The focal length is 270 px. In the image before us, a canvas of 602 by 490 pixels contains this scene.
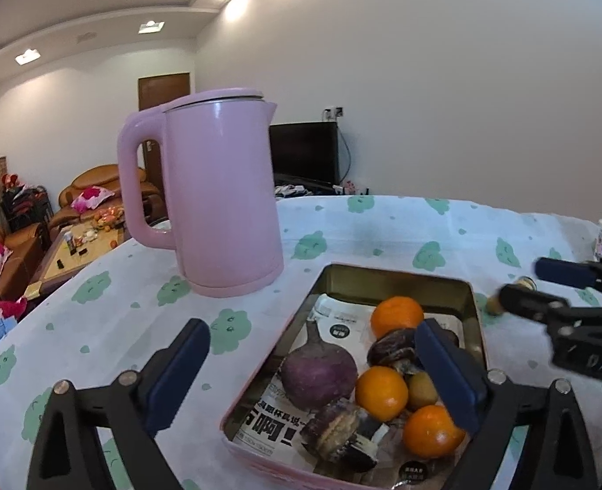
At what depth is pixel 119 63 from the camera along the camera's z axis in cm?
262.7

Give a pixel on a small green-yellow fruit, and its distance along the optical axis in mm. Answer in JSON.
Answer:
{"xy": [422, 390], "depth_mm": 148}

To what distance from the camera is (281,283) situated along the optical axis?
32.4 cm

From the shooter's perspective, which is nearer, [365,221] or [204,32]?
[365,221]

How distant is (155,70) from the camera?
3045 millimetres

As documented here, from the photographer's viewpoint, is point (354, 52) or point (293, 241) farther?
point (354, 52)

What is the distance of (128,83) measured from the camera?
2852 millimetres

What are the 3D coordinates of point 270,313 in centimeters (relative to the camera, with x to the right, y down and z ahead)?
(-3.2, 7.2, 27.3)

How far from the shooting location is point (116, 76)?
268.2 centimetres

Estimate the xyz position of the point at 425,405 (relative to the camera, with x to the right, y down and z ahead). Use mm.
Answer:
(82, 107, 142)

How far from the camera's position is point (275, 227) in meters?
0.329

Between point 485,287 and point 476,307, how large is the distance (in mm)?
129

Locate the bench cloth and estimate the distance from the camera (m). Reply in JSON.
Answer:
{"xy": [113, 323], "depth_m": 0.241}

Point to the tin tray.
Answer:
(474, 297)

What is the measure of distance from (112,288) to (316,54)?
2.069 metres

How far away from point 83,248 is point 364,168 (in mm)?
1904

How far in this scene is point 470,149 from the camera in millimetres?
1130

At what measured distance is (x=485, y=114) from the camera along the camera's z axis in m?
0.998

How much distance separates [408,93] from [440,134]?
0.313m

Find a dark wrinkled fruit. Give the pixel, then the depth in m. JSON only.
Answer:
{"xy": [391, 346], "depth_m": 0.170}

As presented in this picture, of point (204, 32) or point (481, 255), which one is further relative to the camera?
point (204, 32)
